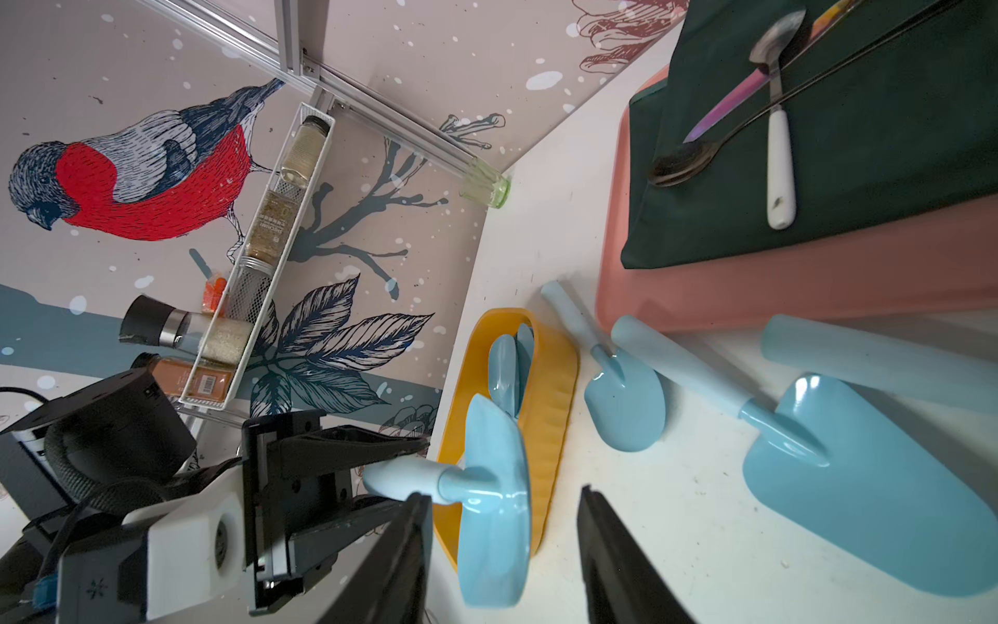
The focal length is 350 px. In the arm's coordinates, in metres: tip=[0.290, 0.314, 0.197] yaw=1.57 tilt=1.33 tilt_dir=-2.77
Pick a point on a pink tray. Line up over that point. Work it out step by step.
Pink tray: pixel (755, 302)
Spot straight below the gripper: (811, 553)
Gap right in the picture ≈ 0.032 m, after correcting for the viewing angle (in raw pixels, the point is left of the landing spot)
Gap up in the picture ≈ 0.128 m
Picture right, in the arm's axes = (cos(yaw), sin(yaw)) = (cos(1.57), sin(1.57)) = (0.001, 1.000)
Picture up, in the arm's axes = (-sin(yaw), cos(yaw)) = (-1.000, 0.001)
Move = gap right * picture right + gap up * picture up = 0.032 * (0.001, 1.000) + 0.128 * (-1.000, 0.001) = (-0.128, 0.032) m
Goal = tip + move = (0.290, 0.314) + (-0.128, 0.032) = (0.162, 0.346) m
Distance to move = sqrt((-0.128)^2 + 0.032^2) = 0.132 m
Lined up before the move (within 0.02 m)? 0.132 >= 0.02, so no
